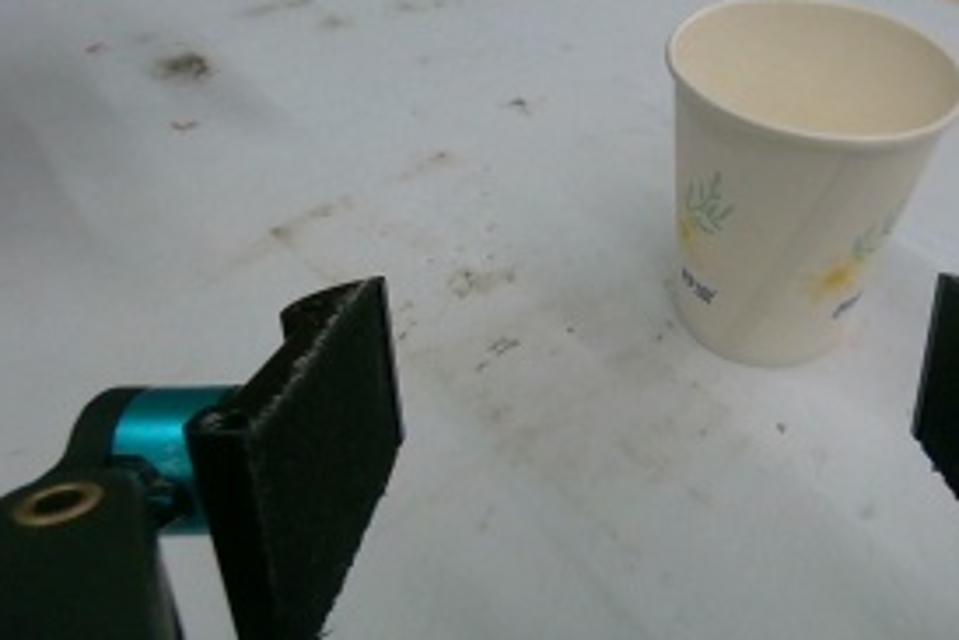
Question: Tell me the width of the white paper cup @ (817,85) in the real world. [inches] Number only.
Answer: 2.2

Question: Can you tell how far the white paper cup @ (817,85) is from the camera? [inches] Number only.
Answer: 8.3

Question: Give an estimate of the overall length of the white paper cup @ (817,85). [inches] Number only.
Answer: 3.8

